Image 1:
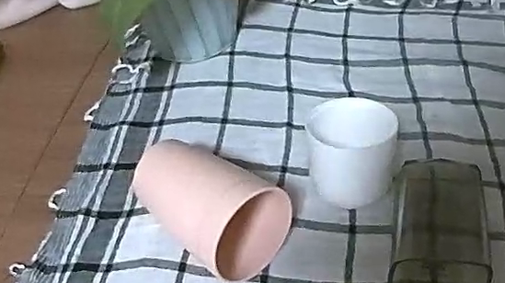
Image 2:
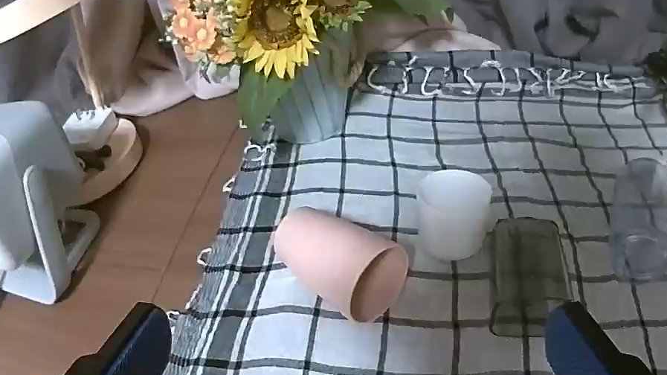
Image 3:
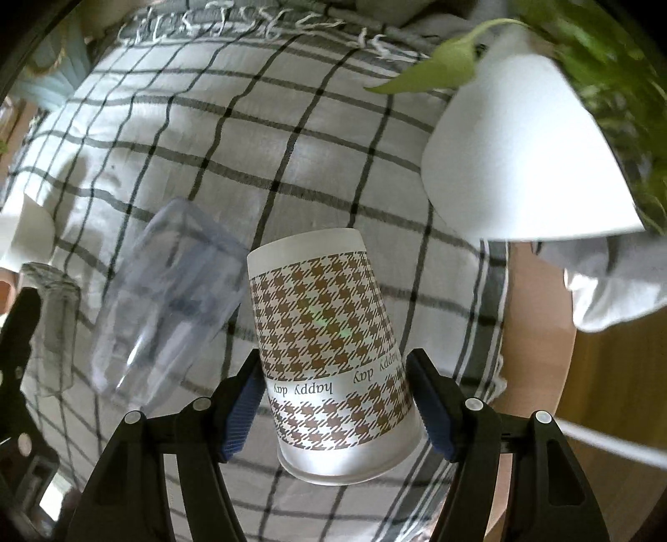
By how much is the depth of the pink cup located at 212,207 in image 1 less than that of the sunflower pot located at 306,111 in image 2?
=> 19.5 cm.
